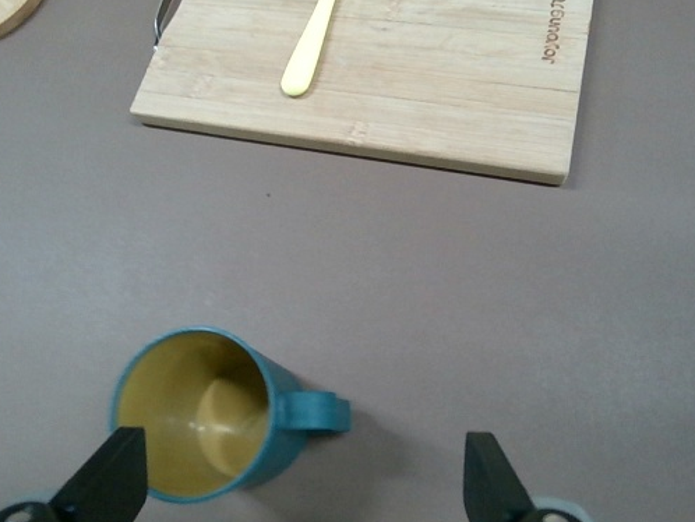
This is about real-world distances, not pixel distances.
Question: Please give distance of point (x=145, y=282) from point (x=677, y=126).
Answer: 15.2 inches

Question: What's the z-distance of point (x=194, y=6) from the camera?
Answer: 17.6 inches

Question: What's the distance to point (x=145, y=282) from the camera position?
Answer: 15.3 inches

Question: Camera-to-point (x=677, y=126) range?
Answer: 14.5 inches

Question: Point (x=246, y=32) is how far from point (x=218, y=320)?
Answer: 9.1 inches

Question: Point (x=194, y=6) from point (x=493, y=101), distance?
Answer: 10.2 inches

